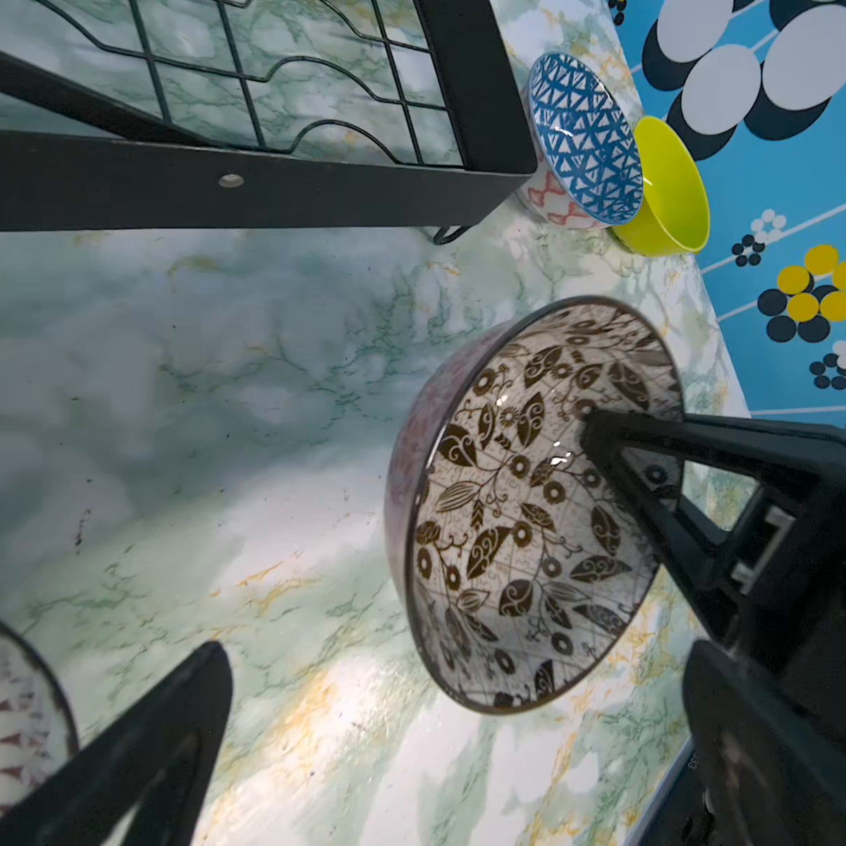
[INFO] left or right from the gripper to the coral-patterned bowl at (522, 559): Right
[INFO] end effector advance needed to reach the coral-patterned bowl at (522, 559): 7.9 centimetres
